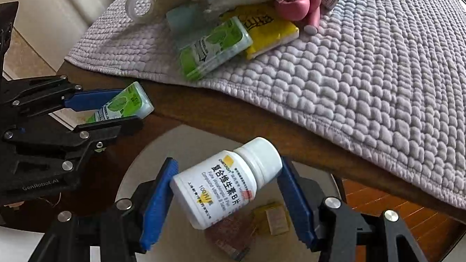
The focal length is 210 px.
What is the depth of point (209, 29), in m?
0.227
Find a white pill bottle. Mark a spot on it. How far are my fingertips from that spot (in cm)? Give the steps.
Where the fingertips would meet: pixel (230, 171), depth ≈ 12.9 cm
White pill bottle: pixel (211, 190), depth ≈ 9.0 cm
Forward = object depth - fingertip depth = 9.0 - 12.9 = -3.9 cm
Right of the fingertips ≈ -0.9 cm
Down from the fingertips ≈ -0.2 cm
Straight-line distance = √(forward² + right² + down²) = √((-3.9)² + (-0.9)² + (-0.2)²) = 4.0 cm
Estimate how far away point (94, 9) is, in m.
1.406
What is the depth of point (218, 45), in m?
0.191
